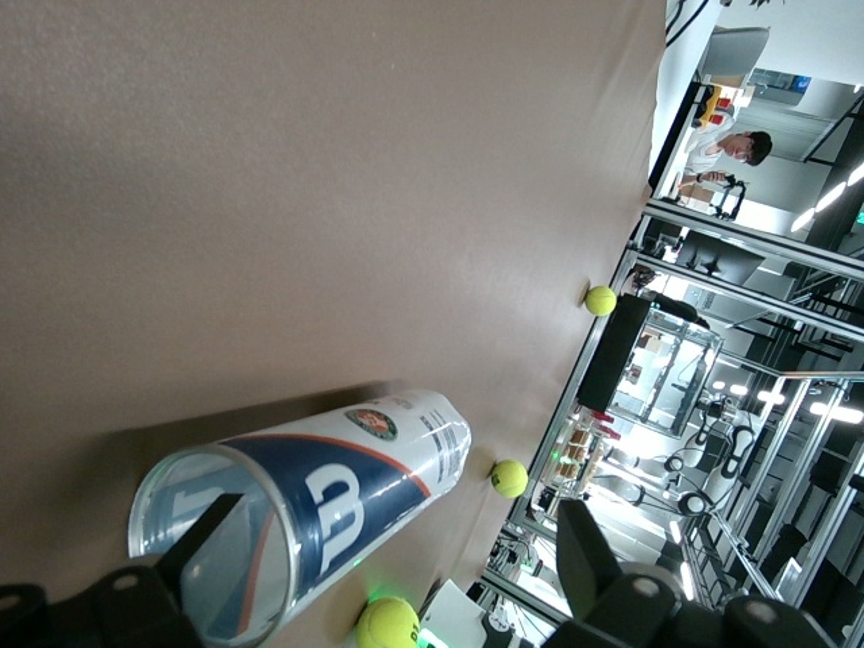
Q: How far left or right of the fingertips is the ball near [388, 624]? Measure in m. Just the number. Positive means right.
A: -0.039
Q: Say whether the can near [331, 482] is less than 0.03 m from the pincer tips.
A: no
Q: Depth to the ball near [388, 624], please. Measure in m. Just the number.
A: 0.525
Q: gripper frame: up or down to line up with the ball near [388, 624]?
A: down
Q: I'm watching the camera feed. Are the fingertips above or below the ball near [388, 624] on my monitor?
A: above
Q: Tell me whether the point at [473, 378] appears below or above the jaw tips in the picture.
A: above
